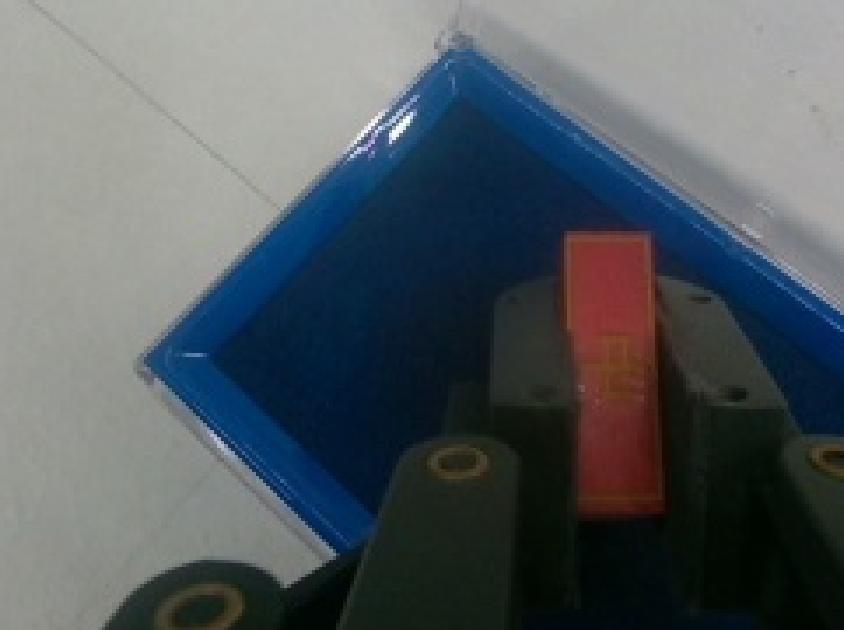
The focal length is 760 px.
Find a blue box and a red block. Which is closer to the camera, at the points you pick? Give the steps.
Blue box: at (309, 362), depth: about 13.1 cm
Red block: at (611, 257), depth: about 9.6 cm
Comparison: 9.6 < 13.1
Answer: red block
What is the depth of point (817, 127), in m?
0.155
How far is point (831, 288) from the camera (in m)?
0.145
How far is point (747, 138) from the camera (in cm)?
15.6
